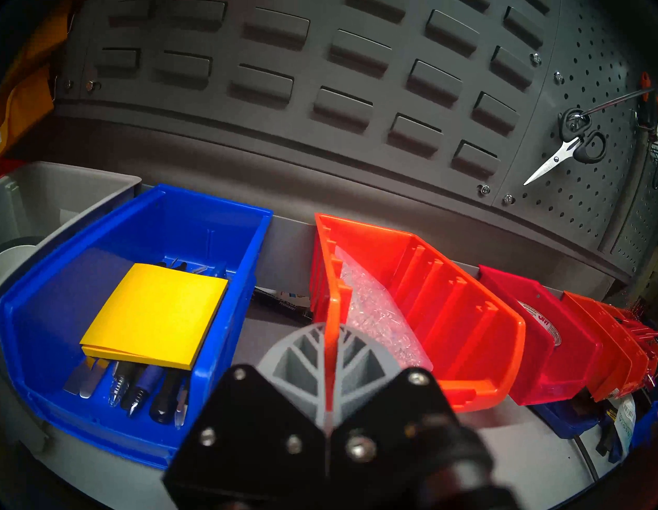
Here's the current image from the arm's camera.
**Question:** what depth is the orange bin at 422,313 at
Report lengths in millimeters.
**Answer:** 195 millimeters

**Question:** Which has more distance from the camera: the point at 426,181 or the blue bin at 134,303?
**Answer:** the point at 426,181

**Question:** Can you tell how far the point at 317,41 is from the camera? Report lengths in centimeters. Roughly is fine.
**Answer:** 19 centimeters

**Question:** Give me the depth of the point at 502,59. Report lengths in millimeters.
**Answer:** 195 millimeters

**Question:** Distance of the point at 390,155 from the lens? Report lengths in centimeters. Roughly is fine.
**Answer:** 24 centimeters

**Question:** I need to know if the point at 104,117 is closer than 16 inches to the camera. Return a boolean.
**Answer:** true

